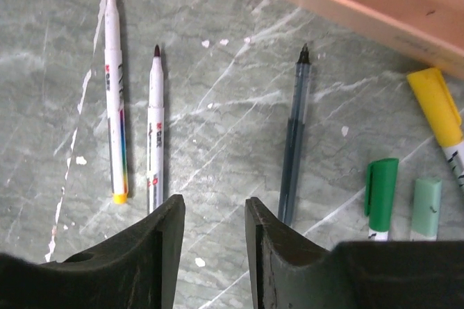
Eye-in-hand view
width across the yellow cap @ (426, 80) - 15 mm.
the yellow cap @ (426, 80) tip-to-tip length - 41 mm.
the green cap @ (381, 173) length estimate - 41 mm.
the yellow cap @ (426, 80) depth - 143 mm.
